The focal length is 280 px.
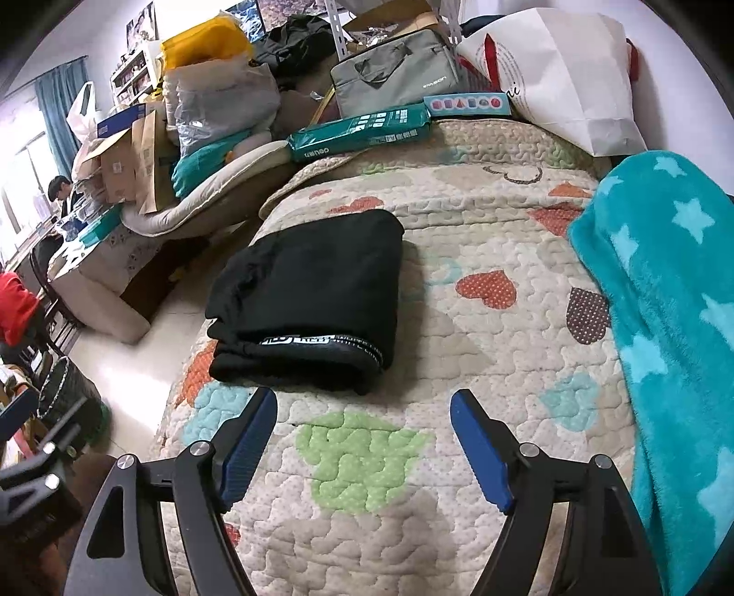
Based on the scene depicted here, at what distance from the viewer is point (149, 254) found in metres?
0.976

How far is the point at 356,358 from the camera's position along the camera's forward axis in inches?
7.44

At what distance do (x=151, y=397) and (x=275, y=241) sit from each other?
814 millimetres

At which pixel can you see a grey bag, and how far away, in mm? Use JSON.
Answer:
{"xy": [394, 75], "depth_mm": 581}

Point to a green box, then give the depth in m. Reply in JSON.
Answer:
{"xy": [361, 130], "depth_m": 0.505}

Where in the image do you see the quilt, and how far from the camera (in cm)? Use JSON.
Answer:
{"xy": [482, 220], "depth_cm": 34.1}

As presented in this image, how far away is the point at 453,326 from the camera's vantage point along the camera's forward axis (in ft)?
0.824

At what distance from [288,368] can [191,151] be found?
2.301ft

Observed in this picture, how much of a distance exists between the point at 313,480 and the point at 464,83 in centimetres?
81.6

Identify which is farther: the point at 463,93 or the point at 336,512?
the point at 463,93

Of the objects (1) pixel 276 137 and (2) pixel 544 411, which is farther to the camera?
(1) pixel 276 137

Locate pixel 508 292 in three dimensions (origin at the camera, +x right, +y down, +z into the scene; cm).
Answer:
(14.8, -2.4, 26.1)

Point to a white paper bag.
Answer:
(564,77)

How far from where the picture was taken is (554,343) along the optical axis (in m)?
0.211

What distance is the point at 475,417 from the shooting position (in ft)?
0.292

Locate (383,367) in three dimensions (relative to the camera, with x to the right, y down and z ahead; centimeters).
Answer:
(1.5, 3.8, 20.9)

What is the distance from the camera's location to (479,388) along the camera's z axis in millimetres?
204

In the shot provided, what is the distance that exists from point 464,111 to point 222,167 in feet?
2.080

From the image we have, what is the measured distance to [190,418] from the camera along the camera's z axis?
236 millimetres

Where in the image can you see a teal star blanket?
[665, 294]

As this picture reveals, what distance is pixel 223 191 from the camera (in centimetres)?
55.6

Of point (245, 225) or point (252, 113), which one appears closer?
point (252, 113)
